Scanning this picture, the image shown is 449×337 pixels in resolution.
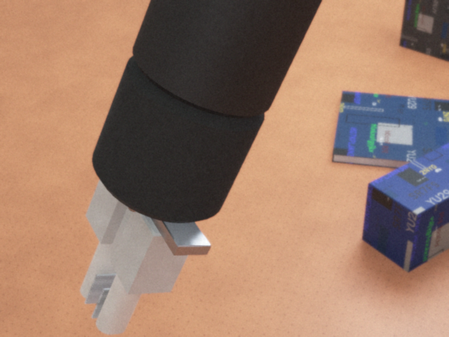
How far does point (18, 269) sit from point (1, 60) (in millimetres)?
467

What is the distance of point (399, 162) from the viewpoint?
0.94m

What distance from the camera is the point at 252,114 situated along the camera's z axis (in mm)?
342

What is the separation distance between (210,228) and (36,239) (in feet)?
0.60

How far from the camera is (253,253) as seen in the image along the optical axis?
2.690 ft

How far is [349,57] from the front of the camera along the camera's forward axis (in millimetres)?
1171

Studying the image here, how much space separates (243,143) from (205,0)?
69mm

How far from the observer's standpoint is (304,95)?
3.546ft

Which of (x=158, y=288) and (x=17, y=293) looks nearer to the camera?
(x=158, y=288)

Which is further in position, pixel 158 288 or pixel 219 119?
pixel 158 288

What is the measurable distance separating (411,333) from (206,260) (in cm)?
21.2

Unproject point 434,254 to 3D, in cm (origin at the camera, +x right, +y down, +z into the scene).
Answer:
(21.0, 8.6, 80.8)

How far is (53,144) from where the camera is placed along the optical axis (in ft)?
3.24

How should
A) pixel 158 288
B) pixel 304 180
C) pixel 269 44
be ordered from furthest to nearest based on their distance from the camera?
pixel 304 180, pixel 158 288, pixel 269 44

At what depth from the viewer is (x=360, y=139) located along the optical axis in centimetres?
97.0

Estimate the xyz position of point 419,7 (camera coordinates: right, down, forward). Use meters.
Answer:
(0.277, -0.228, 1.146)

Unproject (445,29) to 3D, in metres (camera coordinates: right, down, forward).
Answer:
(0.311, -0.195, 1.134)

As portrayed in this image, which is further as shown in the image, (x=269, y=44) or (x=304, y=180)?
(x=304, y=180)

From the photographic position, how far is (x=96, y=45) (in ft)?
3.97

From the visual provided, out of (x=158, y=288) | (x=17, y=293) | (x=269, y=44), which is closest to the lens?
(x=269, y=44)

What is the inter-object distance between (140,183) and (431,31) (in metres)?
0.89

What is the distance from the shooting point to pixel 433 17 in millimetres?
1138

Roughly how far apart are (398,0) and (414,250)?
67.1 centimetres
